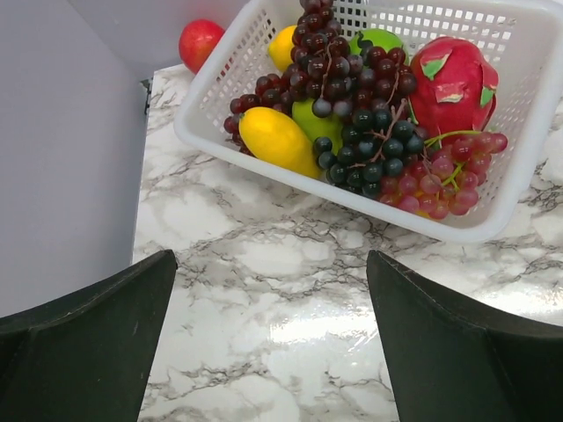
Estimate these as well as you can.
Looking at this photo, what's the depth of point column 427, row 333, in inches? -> 3.6 in, roughly.
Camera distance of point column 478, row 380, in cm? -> 6.9 cm, roughly.
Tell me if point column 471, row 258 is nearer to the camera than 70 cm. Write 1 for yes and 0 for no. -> 1
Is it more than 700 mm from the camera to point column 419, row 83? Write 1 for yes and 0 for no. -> 0
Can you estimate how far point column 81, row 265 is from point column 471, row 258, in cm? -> It's about 45.4 cm.
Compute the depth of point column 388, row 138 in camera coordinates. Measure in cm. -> It's roughly 31.7 cm from the lens.
